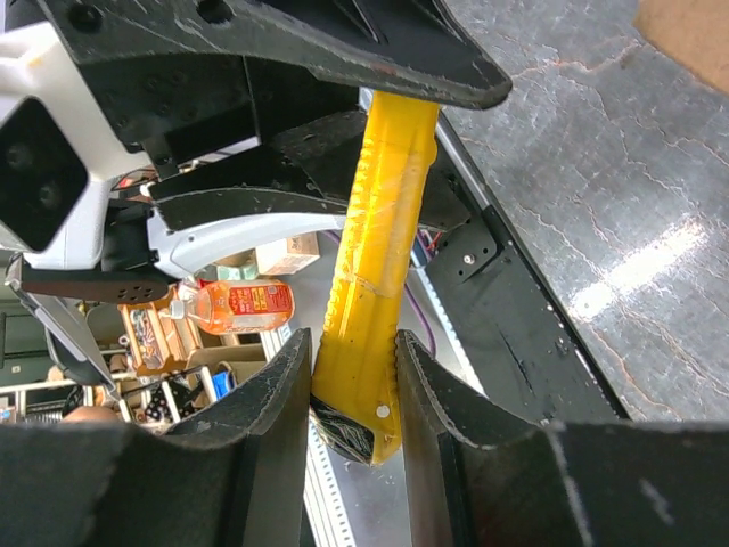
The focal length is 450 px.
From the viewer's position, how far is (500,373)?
45.4 cm

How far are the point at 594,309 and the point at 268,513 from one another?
38.4cm

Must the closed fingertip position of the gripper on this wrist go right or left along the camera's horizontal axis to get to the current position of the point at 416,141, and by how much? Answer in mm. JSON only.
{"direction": "right", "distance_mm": 19}

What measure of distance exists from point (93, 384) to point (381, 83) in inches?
23.03

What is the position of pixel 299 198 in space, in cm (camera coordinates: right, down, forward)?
(-2.5, -3.0, 17.4)

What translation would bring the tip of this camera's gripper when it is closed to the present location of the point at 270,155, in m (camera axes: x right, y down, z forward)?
(-0.036, -0.069, 0.032)

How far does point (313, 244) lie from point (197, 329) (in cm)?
209.7

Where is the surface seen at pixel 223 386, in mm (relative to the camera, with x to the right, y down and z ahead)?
(-739, 598, 2367)

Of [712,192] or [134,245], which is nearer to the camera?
[712,192]

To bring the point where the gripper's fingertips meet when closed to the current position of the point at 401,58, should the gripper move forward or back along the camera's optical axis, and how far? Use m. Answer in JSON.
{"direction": "back", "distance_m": 0.032}

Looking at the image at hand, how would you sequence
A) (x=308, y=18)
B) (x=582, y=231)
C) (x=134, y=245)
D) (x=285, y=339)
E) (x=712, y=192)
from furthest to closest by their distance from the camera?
(x=285, y=339)
(x=134, y=245)
(x=582, y=231)
(x=712, y=192)
(x=308, y=18)

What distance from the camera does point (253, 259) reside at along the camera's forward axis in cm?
81.4

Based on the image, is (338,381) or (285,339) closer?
(338,381)

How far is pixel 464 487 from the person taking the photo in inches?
2.01

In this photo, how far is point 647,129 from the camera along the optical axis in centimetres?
34.7

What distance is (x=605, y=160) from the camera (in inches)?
14.67

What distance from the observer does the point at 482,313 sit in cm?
47.3

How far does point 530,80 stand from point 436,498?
17.95 inches

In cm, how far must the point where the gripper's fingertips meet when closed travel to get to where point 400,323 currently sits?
44.0

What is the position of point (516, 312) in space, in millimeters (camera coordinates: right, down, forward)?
(153, 38, 441)

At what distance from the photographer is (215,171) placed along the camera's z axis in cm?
17.7

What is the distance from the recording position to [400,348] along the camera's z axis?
0.123 metres

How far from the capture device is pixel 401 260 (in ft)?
0.463

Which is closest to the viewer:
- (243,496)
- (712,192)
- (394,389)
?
(243,496)

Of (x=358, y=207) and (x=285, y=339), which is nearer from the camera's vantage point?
(x=358, y=207)

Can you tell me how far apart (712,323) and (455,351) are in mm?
246

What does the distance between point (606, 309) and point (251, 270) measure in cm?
60.8
